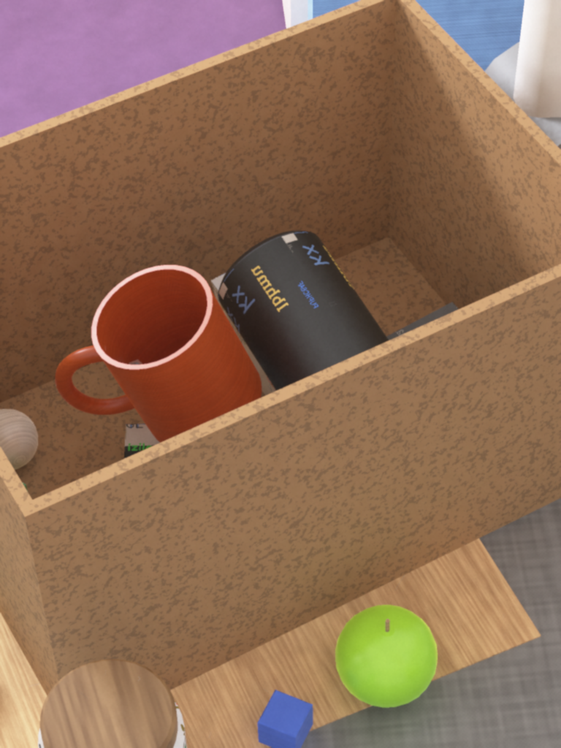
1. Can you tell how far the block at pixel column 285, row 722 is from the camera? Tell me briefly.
Roughly 43.0 inches.
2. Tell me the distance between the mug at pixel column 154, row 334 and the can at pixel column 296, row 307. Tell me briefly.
About 3.4 inches, straight-line.
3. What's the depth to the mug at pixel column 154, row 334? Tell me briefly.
45.1 inches, roughly.
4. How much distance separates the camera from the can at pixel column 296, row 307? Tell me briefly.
Looks like 44.9 inches.
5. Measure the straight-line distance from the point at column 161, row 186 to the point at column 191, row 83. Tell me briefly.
approx 3.1 inches
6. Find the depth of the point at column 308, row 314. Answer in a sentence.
The camera is 44.7 inches from the point at column 308, row 314.
